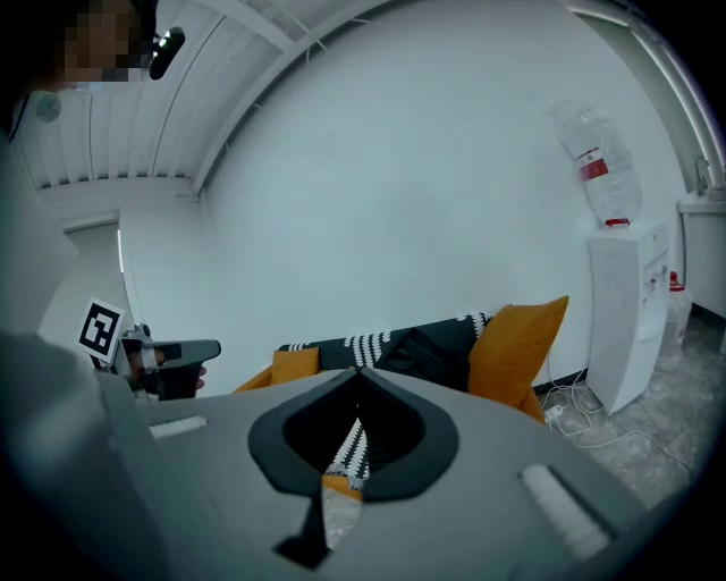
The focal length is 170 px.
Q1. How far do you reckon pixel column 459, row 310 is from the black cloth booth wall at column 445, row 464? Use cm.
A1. Can't see any black cloth booth wall.

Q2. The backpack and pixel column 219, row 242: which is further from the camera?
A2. Pixel column 219, row 242.

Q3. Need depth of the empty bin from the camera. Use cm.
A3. Not in the image.

